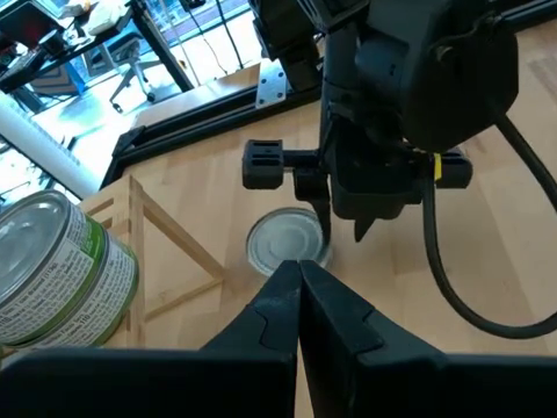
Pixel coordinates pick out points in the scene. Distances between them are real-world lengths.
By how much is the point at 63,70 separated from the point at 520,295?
3949 mm

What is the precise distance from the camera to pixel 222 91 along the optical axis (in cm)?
67.1

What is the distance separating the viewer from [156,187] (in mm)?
590

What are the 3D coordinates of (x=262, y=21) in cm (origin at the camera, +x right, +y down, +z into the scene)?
(-2.1, -24.1, 48.3)

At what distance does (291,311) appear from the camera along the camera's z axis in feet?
0.24

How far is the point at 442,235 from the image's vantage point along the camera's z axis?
0.35 m

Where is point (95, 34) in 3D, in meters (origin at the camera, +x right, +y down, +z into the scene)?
(-0.851, -0.812, 1.708)

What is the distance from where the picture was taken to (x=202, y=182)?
0.55 meters

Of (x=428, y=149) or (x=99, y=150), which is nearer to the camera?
(x=428, y=149)

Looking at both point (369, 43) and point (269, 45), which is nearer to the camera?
point (369, 43)

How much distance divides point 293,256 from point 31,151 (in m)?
1.91

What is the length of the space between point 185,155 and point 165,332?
0.30 meters

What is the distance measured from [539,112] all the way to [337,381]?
433 millimetres

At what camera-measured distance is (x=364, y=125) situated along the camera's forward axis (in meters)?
0.25

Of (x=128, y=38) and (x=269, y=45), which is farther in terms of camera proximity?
(x=128, y=38)

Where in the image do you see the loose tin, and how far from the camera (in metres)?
(287, 242), 0.384 metres

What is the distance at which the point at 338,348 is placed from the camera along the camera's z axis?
68 mm

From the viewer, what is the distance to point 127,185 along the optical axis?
0.31 meters
